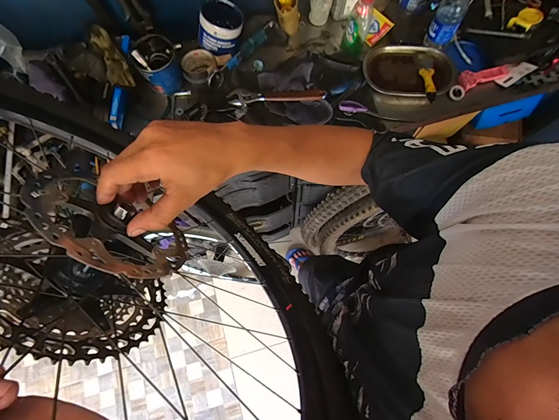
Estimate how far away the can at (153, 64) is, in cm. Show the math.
Edges: (139, 38), (180, 89)
True size across the line of sight: about 16.0 cm
Apparent size = sqrt((180 - 139)^2 + (89 - 38)^2) = 65 px
Focal length: about 300 px
Depth = focal length * true size / apparent size = 300 * 16.0 / 65 = 73.8 cm
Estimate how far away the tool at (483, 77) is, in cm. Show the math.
Edges: (457, 84), (508, 66)
True size across the line of sight: about 13.6 cm
Apparent size = sqrt((508 - 457)^2 + (84 - 66)^2) = 54 px
Depth = focal length * true size / apparent size = 300 * 13.6 / 54 = 75.6 cm
